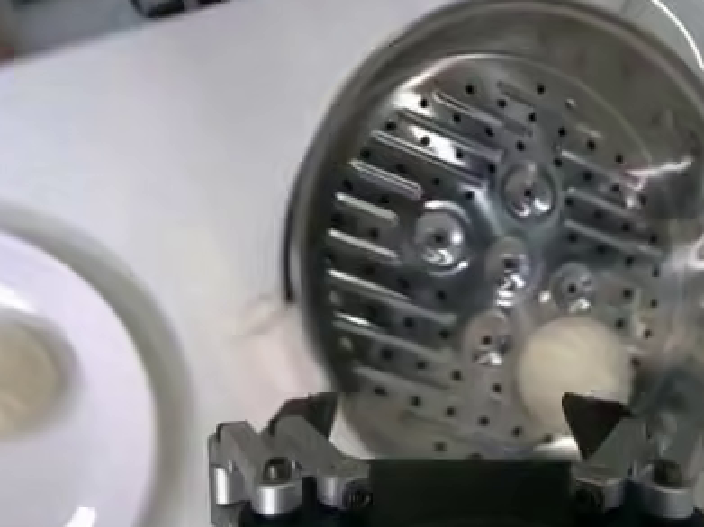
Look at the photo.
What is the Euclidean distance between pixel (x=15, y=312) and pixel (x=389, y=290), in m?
~0.277 metres

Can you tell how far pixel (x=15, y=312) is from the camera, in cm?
~45.3 centimetres

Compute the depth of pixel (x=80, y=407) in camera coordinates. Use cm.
~45.9 centimetres

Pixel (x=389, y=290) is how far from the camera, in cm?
~37.0 centimetres

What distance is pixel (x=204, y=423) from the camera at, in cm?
~48.0 centimetres

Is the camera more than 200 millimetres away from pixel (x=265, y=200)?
yes

